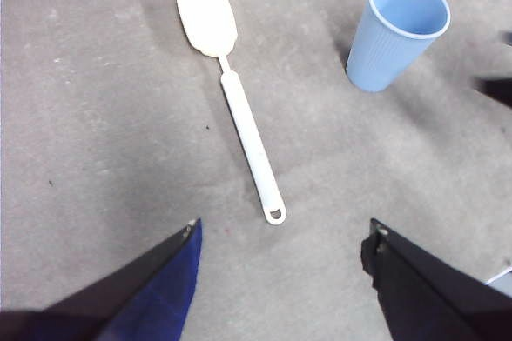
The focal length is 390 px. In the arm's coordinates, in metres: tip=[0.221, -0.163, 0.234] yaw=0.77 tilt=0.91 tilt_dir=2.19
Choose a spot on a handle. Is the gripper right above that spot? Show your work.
Handle: pixel (270, 196)
Where the gripper would land: (234, 326)
Gap right in the image ~ 0.026 m
Gap up in the image ~ 0.110 m
Image right, in the arm's axes = (cos(yaw), sin(yaw)) = (cos(0.77), sin(0.77)) = (0.718, 0.696)
Image up, in the arm's axes = (-sin(yaw), cos(yaw)) = (-0.696, 0.718)
Move = gap right * image right + gap up * image up = 0.026 * (0.718, 0.696) + 0.110 * (-0.696, 0.718) = (-0.058, 0.097) m
Goal = tip + move = (0.221, -0.163) + (-0.058, 0.097) = (0.163, -0.066) m
Length of the move = sqrt((-0.058)**2 + 0.097**2) = 0.113 m
Lined up (within 0.02 m)? 0.113 >= 0.02, so no
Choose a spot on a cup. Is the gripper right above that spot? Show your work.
Cup: pixel (407, 14)
Where the gripper would land: (234, 326)
Gap right in the image ~ 0.157 m
Gap up in the image ~ 0.295 m
Image right, in the arm's axes = (cos(yaw), sin(yaw)) = (cos(0.77), sin(0.77)) = (0.718, 0.696)
Image up, in the arm's axes = (-sin(yaw), cos(yaw)) = (-0.696, 0.718)
Move = gap right * image right + gap up * image up = 0.157 * (0.718, 0.696) + 0.295 * (-0.696, 0.718) = (-0.093, 0.321) m
Goal = tip + move = (0.221, -0.163) + (-0.093, 0.321) = (0.128, 0.158) m
Length of the move = sqrt((-0.093)**2 + 0.321**2) = 0.334 m
Lined up (within 0.02 m)? 0.334 >= 0.02, so no
